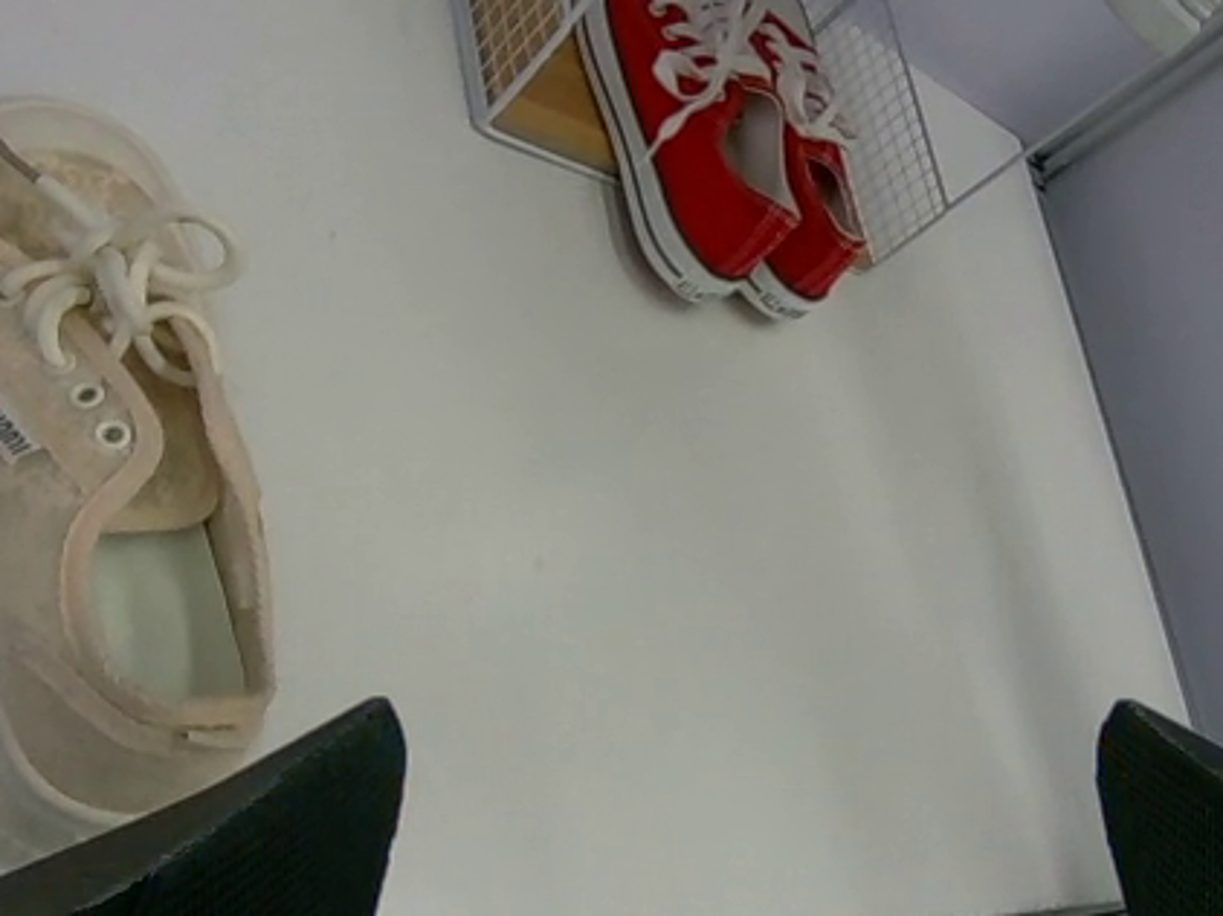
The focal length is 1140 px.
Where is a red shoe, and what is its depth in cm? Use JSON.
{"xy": [691, 108], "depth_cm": 59.2}
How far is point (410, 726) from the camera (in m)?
0.428
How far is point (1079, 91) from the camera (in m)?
1.068
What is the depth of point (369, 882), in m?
0.134
